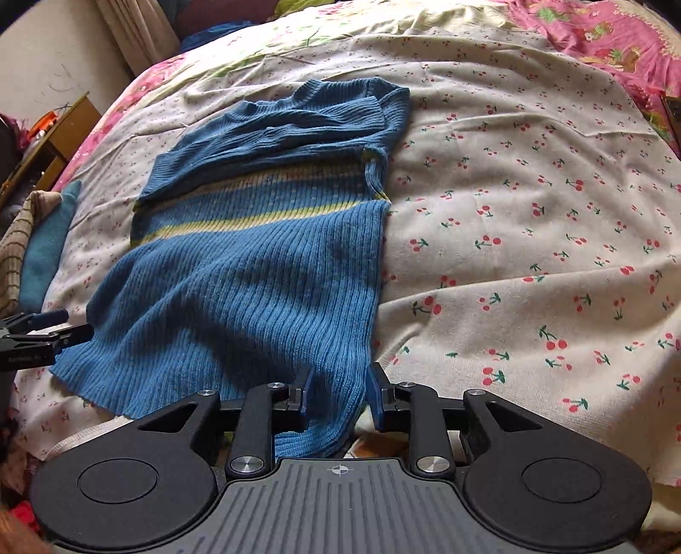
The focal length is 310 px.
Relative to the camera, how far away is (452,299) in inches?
6.86

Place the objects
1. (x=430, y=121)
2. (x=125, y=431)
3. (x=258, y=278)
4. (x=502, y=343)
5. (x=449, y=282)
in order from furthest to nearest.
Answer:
1. (x=430, y=121)
2. (x=258, y=278)
3. (x=449, y=282)
4. (x=502, y=343)
5. (x=125, y=431)

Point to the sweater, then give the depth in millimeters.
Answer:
[238,273], 212 millimeters

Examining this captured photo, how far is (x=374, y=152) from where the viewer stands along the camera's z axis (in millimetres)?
261

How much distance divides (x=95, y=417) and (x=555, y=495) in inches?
12.66

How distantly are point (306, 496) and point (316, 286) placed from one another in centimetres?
16.7

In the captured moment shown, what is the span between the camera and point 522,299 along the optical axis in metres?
0.155

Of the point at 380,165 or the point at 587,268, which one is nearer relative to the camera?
the point at 587,268

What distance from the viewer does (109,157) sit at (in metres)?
0.507

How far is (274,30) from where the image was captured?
736 mm

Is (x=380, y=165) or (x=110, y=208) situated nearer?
(x=380, y=165)

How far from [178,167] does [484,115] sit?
15.01 inches

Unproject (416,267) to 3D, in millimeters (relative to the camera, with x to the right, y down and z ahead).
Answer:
(48, -17, 199)

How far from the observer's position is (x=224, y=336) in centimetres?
20.0

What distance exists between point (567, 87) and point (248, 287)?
1.505 ft

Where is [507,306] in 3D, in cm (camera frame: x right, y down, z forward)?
(9.0, 0.6, 15.6)

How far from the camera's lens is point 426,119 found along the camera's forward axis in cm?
29.7

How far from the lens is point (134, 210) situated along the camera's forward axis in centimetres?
34.8

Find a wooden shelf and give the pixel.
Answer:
(55, 137)
